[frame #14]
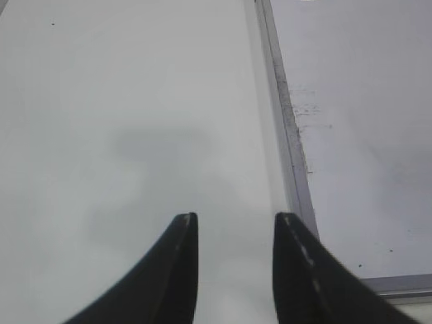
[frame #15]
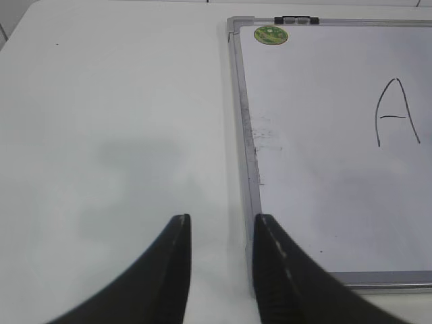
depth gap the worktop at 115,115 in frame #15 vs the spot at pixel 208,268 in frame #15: 12.0 cm.
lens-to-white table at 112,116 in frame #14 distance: 42.8 cm.
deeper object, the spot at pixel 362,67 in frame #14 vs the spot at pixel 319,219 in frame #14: The spot at pixel 362,67 in frame #14.
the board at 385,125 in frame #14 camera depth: 38.0 cm.
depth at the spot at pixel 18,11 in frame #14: 55.6 cm.
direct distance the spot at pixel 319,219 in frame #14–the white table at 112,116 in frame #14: 23.5 cm.
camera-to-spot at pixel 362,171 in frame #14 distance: 35.4 cm.
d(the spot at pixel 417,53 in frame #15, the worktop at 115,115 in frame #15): 46.3 cm.
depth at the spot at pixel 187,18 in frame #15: 57.9 cm.
